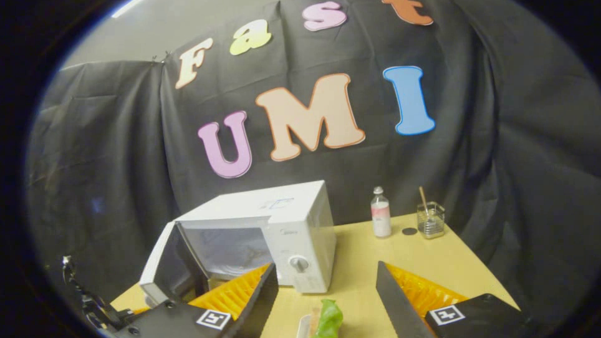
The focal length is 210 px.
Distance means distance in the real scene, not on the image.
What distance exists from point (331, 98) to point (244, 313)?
72.3 cm

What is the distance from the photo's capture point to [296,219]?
363 millimetres

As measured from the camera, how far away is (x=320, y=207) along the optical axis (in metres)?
0.479

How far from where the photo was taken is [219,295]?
8.9cm

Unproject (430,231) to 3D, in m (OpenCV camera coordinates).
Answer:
(0.402, 0.216, 0.501)

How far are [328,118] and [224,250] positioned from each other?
64.3cm

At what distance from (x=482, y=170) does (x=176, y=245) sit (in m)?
1.121

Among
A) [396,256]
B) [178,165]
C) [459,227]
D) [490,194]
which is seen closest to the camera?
[396,256]

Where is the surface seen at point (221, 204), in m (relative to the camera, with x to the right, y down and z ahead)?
(-0.250, 0.118, 0.579)

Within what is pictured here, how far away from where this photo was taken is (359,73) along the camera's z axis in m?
0.633

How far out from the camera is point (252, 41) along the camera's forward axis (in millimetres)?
724

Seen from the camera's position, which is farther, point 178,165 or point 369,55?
point 178,165

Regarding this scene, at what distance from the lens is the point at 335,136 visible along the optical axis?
2.303ft

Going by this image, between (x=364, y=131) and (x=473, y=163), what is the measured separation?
0.482 metres

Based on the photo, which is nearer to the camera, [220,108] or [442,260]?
[442,260]

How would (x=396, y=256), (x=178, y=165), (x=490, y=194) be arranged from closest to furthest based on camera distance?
(x=396, y=256)
(x=490, y=194)
(x=178, y=165)

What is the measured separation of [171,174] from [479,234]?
1636 mm

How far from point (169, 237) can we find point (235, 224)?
0.682 ft

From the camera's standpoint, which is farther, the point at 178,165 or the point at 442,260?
the point at 178,165

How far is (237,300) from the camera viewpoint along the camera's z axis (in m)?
0.087

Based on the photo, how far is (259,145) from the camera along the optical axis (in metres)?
0.783

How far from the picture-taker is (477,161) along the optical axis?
570 millimetres

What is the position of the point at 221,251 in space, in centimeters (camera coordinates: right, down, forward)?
(-28.4, 30.9, 59.8)
